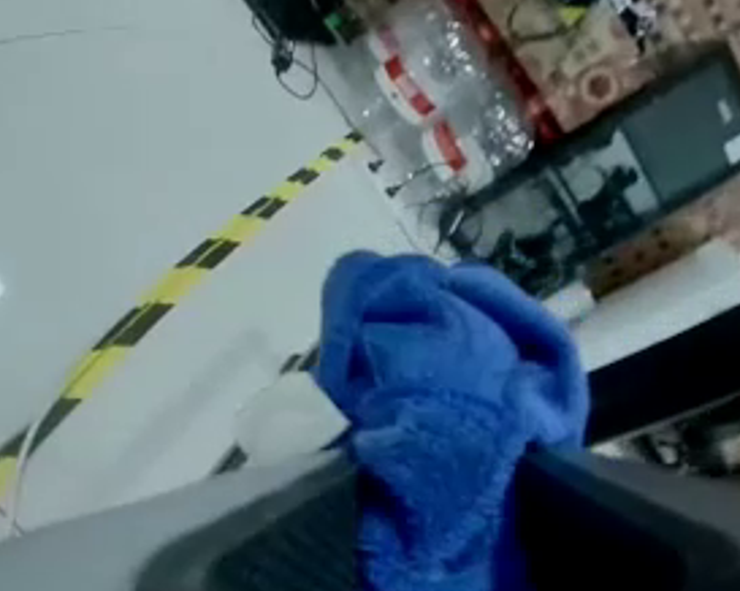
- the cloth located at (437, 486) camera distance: 90 mm
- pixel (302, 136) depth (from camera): 937 mm
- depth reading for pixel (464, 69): 1003 mm
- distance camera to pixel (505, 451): 87 mm
